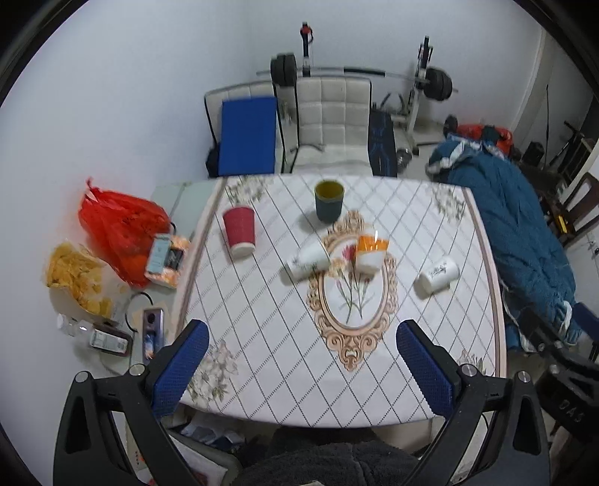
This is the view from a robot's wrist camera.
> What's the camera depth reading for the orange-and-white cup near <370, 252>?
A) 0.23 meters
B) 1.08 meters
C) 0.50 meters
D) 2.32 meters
C
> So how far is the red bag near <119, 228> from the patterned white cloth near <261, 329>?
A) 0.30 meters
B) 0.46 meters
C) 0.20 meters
B
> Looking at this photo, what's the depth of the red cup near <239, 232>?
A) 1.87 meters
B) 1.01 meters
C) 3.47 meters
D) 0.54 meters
D
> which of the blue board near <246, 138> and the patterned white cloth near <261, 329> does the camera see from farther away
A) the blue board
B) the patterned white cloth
A
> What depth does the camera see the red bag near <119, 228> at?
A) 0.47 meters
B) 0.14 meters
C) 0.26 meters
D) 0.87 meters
A
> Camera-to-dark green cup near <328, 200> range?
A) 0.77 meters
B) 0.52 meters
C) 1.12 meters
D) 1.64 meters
B
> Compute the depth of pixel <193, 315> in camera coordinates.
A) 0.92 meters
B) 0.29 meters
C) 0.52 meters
C
